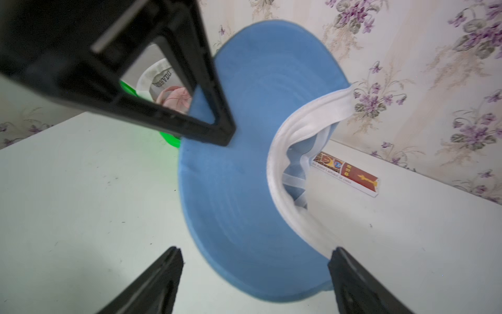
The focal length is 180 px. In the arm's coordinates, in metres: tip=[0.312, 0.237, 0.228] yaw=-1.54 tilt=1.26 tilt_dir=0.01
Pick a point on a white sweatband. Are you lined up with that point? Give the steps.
White sweatband: pixel (306, 119)
Where the gripper would land if it went straight down: below the picture
Gap right in the picture ≈ 0.042 m
Gap up in the picture ≈ 0.090 m
Picture right, in the arm's axes = (cos(yaw), sin(yaw)) = (cos(-1.54), sin(-1.54)) = (0.031, -1.000)
Picture up, in the arm's axes = (-sin(yaw), cos(yaw)) = (1.000, 0.031)
Move = gap right × picture right + gap up × picture up = 0.042 × (0.031, -1.000) + 0.090 × (1.000, 0.031) = (0.091, -0.039) m
New position = tip + move = (0.312, 0.237) + (0.091, -0.039) = (0.403, 0.198) m
Distance to move = √(0.091² + (-0.039)²) = 0.099 m
Lined up (within 0.02 m)? 0.099 ≥ 0.02, so no
